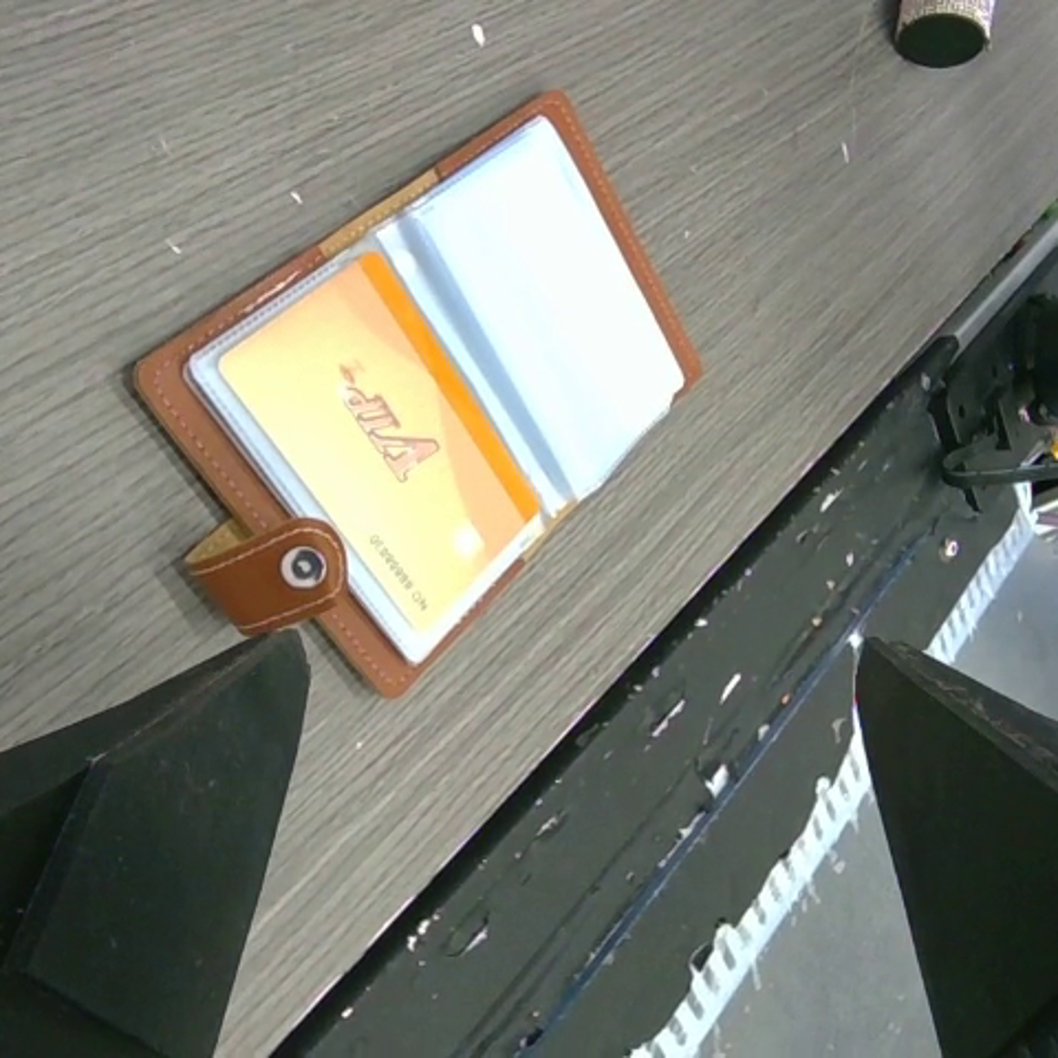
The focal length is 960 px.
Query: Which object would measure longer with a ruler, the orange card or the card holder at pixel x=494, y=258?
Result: the card holder
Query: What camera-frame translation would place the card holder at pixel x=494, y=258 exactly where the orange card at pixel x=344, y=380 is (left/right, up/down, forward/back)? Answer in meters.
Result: 0.034 m to the left; 0.039 m down; 0.031 m back
